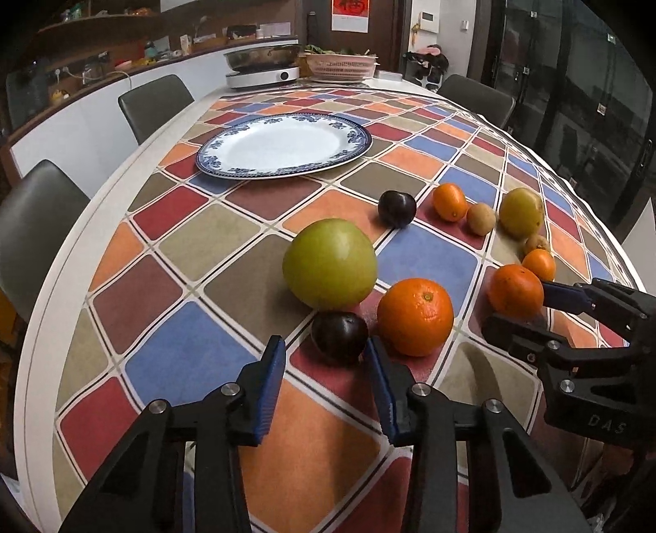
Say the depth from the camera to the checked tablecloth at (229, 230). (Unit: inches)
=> 7.3 inches
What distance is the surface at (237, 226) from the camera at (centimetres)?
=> 18.7 centimetres
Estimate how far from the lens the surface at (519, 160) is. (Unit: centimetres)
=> 33.3 centimetres
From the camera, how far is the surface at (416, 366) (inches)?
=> 4.8 inches
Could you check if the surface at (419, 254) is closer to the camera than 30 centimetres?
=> Yep
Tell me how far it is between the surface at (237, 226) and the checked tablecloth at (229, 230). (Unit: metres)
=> 0.007 metres
